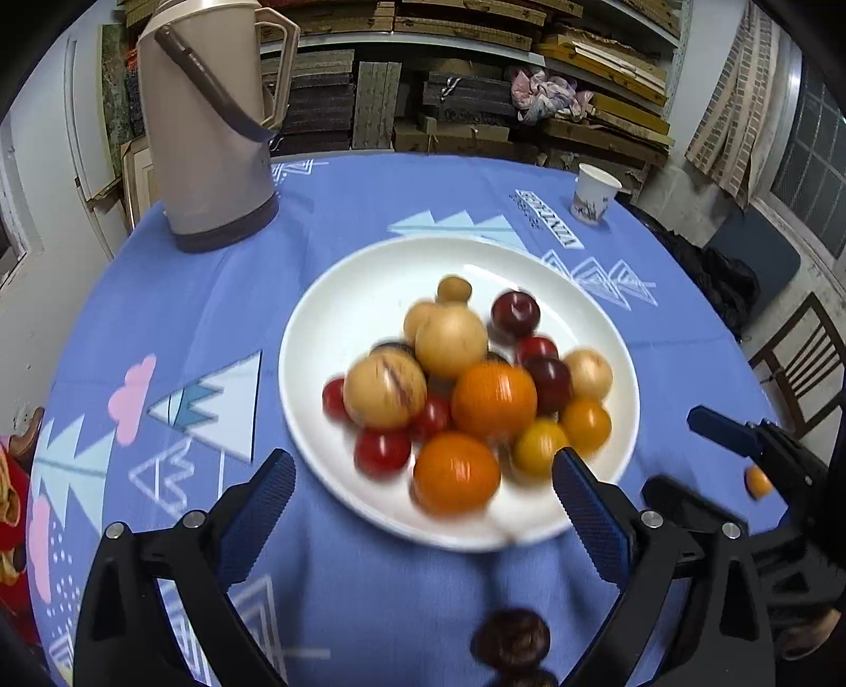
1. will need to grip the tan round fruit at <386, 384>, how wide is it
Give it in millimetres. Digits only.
42
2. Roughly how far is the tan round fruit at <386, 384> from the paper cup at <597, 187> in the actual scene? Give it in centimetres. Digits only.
44.7
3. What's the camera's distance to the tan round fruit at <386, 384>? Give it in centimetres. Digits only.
15.6
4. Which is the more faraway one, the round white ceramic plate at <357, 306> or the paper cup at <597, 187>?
paper cup
